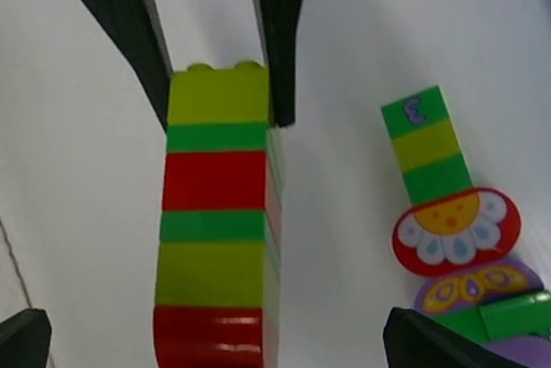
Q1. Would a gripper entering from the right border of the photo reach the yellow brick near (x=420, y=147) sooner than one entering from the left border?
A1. yes

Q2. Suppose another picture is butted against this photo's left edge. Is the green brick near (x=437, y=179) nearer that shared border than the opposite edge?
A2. no

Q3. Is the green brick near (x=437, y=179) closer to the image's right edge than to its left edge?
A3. yes

